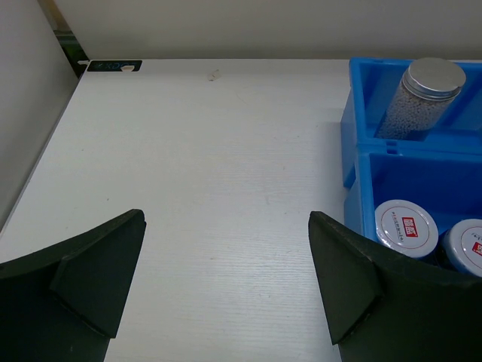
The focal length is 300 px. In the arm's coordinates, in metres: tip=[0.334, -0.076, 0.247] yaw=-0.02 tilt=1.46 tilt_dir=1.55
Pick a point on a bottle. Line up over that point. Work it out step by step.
Bottle: pixel (407, 230)
Going straight down, the gripper lands at: (235, 308)
Error right in the picture ≈ 0.169 m
Error up in the picture ≈ 0.049 m
Picture right, in the arm's axes = (cos(yaw), sin(yaw)) = (cos(-0.02), sin(-0.02)) = (1.000, -0.020)
Picture up, in the arm's axes = (-sin(yaw), cos(yaw)) = (0.020, 1.000)
Move = error right × picture right + error up × picture up = 0.169 × (1.000, -0.020) + 0.049 × (0.020, 1.000) = (0.170, 0.046) m
Goal = tip + move = (0.334, -0.076) + (0.170, 0.046) = (0.504, -0.030) m
Length of the move = √(0.170² + 0.046²) = 0.176 m
Lined up before moving (within 0.02 m)? 0.176 ≥ 0.02, so no
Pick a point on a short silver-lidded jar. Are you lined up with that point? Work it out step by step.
Short silver-lidded jar: pixel (432, 81)
Going straight down, the gripper lands at: (235, 308)
Error right in the picture ≈ 0.214 m
Error up in the picture ≈ 0.194 m
Picture right, in the arm's axes = (cos(yaw), sin(yaw)) = (cos(-0.02), sin(-0.02)) = (1.000, -0.020)
Picture up, in the arm's axes = (-sin(yaw), cos(yaw)) = (0.020, 1.000)
Move = error right × picture right + error up × picture up = 0.214 × (1.000, -0.020) + 0.194 × (0.020, 1.000) = (0.218, 0.190) m
Goal = tip + move = (0.334, -0.076) + (0.218, 0.190) = (0.552, 0.114) m
Length of the move = √(0.218² + 0.190²) = 0.289 m
Lined up (within 0.02 m)? 0.289 ≥ 0.02, so no
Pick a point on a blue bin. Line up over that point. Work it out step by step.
Blue bin: pixel (375, 78)
Going straight down, the gripper lands at: (235, 308)
Error right in the picture ≈ 0.198 m
Error up in the picture ≈ 0.280 m
Picture right, in the arm's axes = (cos(yaw), sin(yaw)) = (cos(-0.02), sin(-0.02)) = (1.000, -0.020)
Picture up, in the arm's axes = (-sin(yaw), cos(yaw)) = (0.020, 1.000)
Move = error right × picture right + error up × picture up = 0.198 × (1.000, -0.020) + 0.280 × (0.020, 1.000) = (0.204, 0.276) m
Goal = tip + move = (0.334, -0.076) + (0.204, 0.276) = (0.538, 0.200) m
Length of the move = √(0.204² + 0.276²) = 0.343 m
Lined up before moving (within 0.02 m)? 0.343 ≥ 0.02, so no
